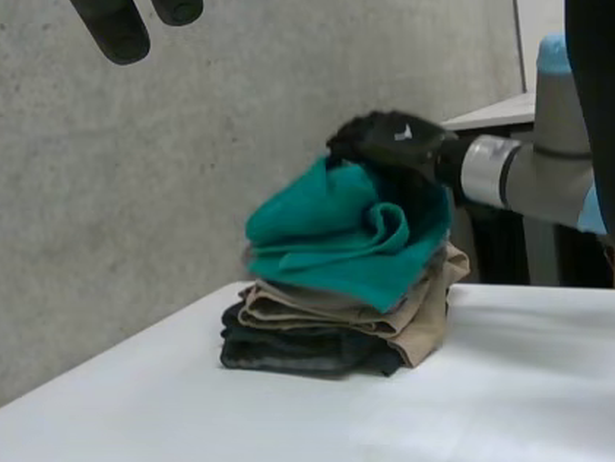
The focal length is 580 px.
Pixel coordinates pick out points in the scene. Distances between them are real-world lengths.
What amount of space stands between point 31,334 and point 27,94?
301 mm

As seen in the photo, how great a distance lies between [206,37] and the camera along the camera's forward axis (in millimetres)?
986

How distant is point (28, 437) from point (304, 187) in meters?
0.386

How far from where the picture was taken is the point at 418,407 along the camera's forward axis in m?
0.531

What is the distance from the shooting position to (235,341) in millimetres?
669

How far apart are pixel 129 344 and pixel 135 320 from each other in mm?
46

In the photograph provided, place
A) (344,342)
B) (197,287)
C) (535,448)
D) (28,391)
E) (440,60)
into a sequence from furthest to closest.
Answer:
1. (440,60)
2. (197,287)
3. (28,391)
4. (344,342)
5. (535,448)

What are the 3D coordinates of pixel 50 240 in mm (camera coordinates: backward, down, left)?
(-769, 11, 331)

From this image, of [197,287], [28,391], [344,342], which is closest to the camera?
[344,342]

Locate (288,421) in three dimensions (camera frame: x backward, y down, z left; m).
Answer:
(-0.551, 0.178, 0.017)

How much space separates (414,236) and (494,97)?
189.4 cm

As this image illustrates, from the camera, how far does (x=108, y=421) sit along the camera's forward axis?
2.047ft

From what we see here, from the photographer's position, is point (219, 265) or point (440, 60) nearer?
point (219, 265)

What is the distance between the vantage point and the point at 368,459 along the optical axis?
18.62 inches

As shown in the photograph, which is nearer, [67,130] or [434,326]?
[434,326]

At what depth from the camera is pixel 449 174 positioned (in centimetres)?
54.4

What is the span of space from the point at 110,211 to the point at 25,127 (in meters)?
0.161

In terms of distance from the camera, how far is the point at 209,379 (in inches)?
26.35

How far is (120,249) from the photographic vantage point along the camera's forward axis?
0.855 m

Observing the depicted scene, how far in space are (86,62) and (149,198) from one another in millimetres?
215

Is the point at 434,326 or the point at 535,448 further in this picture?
the point at 434,326

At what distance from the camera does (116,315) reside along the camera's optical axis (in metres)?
0.850

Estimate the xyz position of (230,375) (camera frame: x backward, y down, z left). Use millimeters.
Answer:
(-670, 162, 86)
